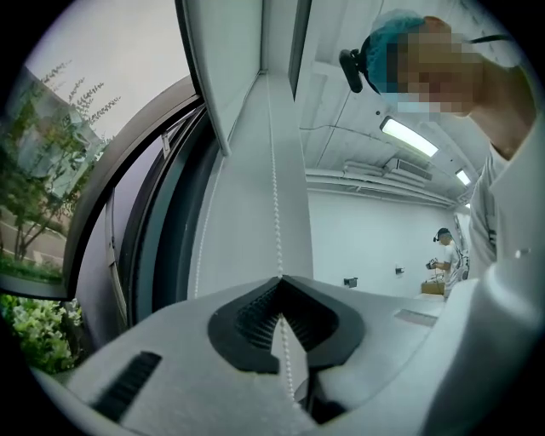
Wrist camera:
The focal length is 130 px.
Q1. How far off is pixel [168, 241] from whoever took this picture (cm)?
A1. Approximately 18 cm.

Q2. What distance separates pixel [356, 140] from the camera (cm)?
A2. Approximately 154 cm.

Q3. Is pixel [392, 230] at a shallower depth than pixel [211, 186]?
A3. No.

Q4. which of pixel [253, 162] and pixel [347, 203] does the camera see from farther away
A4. Pixel [347, 203].

